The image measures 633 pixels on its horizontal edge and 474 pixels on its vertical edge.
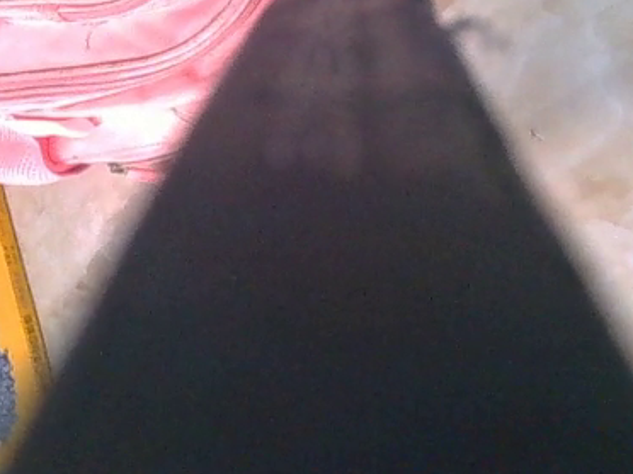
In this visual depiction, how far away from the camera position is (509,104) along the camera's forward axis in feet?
0.96

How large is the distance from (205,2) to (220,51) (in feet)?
0.07

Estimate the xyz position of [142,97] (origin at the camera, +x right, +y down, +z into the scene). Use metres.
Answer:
(-0.080, -0.064, 0.307)

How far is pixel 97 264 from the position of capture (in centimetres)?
45.9

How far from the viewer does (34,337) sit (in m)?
0.49

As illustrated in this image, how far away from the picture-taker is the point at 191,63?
0.29m

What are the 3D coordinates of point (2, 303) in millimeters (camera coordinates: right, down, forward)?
(-231, 48, 504)

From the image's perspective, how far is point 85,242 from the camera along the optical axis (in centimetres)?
46.5

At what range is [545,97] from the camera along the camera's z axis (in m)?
0.28

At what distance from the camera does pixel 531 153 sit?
28.8 cm

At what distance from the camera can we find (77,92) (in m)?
0.31

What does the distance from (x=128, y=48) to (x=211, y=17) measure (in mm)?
42

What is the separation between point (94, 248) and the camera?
1.512 feet

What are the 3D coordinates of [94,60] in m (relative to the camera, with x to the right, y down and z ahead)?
(-0.099, -0.079, 0.300)
